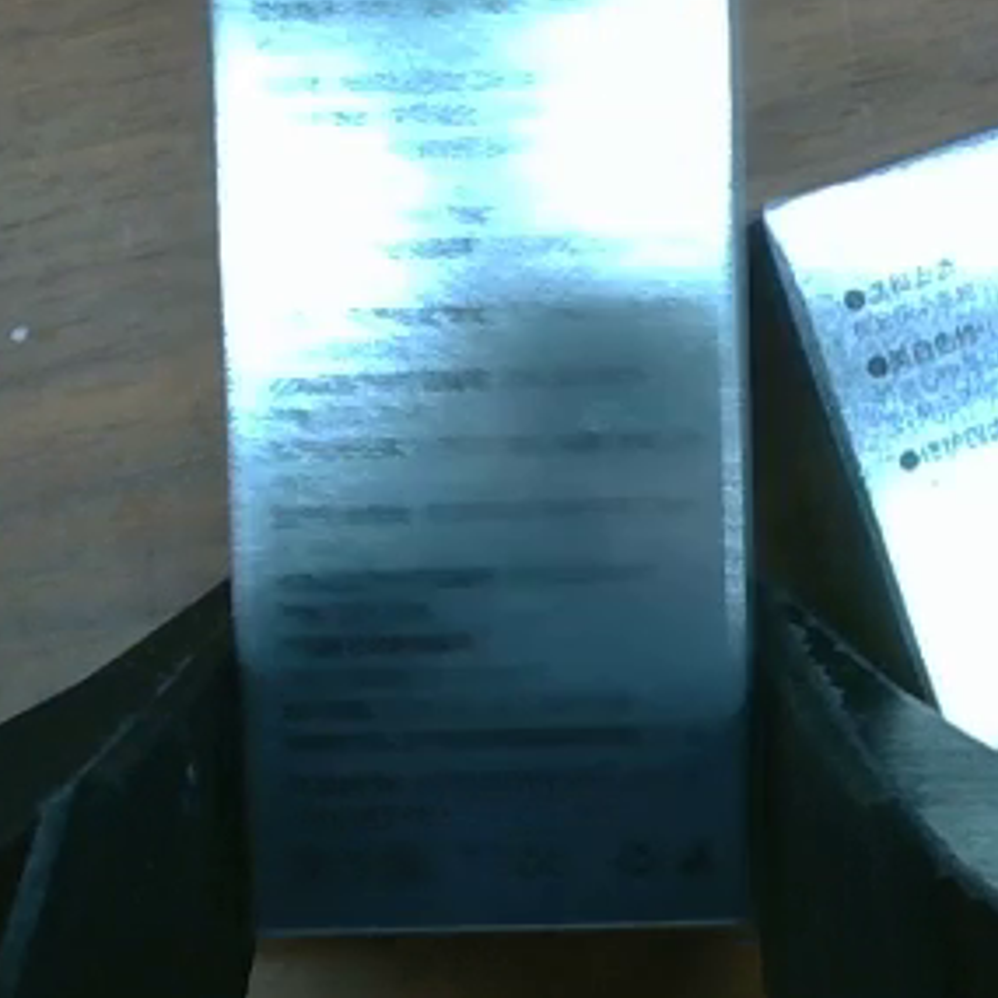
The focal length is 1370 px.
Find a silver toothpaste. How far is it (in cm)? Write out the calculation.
Location: (477, 204)
Opposite edges: (224, 238), (738, 224)
Size in pixels = √((738 - 224)² + (238 - 224)²) = 514 px
Actual size ≈ 4.4 cm
Distance from the camera = focal length × actual size / size in pixels = 1370 × 4.4 / 514 = 11.7 cm
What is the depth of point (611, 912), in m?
0.118
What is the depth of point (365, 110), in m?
0.115
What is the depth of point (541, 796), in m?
0.117
